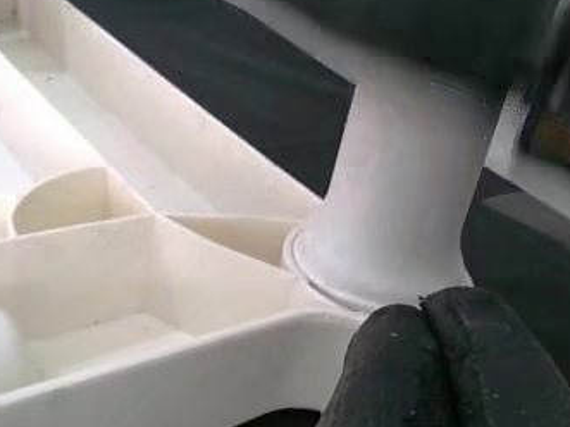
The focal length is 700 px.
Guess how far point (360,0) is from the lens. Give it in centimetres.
About 14.0 centimetres.
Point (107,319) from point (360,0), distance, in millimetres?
About 141 millimetres.
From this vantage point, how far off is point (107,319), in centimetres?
About 23.6 centimetres.
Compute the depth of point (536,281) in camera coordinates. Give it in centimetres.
About 33.6 centimetres.
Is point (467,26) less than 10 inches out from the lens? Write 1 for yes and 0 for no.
1
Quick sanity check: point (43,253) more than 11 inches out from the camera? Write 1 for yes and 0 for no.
0
